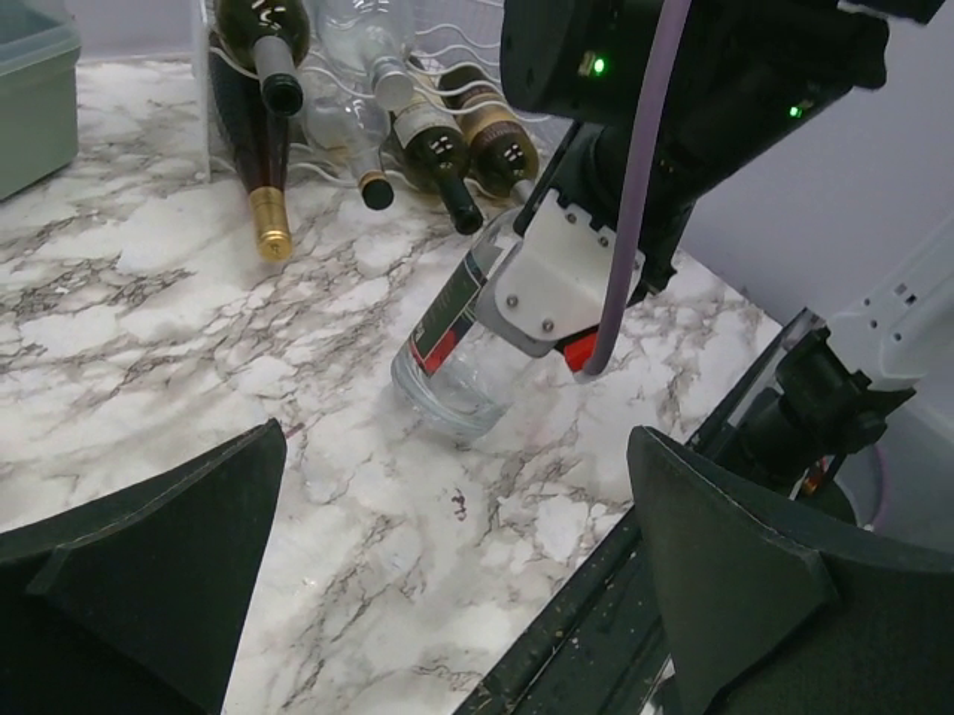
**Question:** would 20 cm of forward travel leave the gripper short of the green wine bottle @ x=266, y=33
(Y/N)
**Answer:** Y.

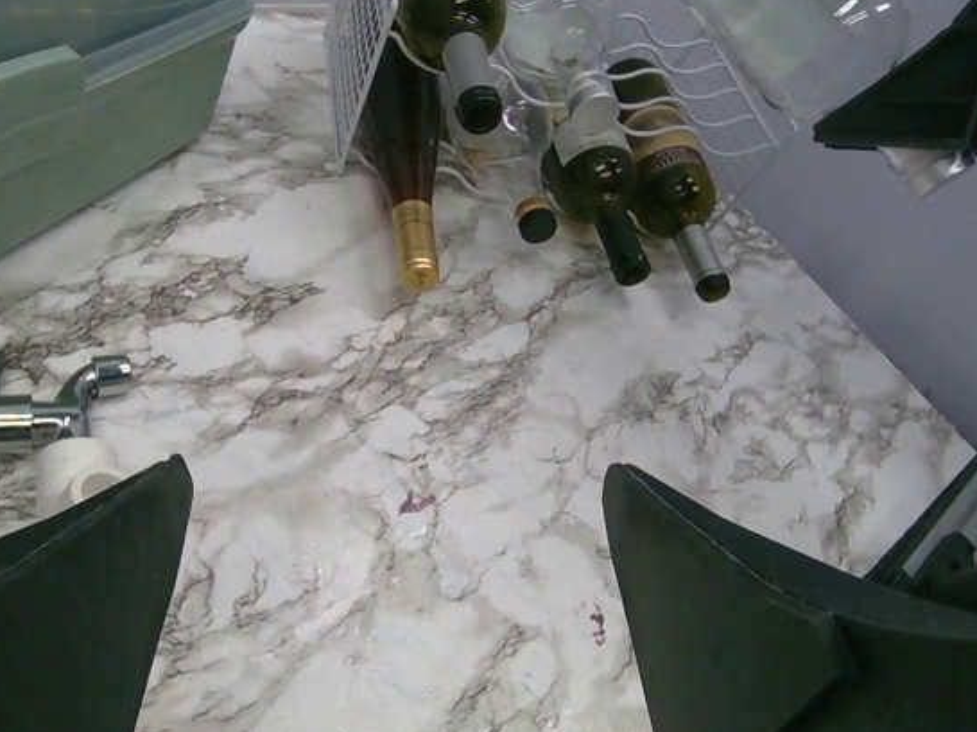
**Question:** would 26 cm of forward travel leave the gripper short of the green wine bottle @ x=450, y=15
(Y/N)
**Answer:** Y.

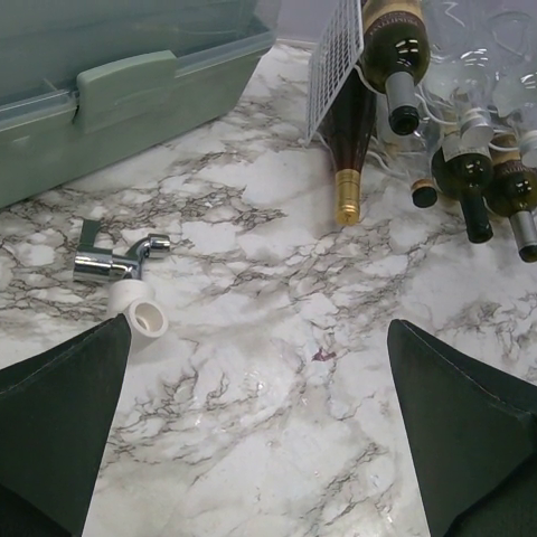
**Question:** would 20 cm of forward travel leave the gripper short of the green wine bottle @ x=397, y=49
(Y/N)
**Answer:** Y.

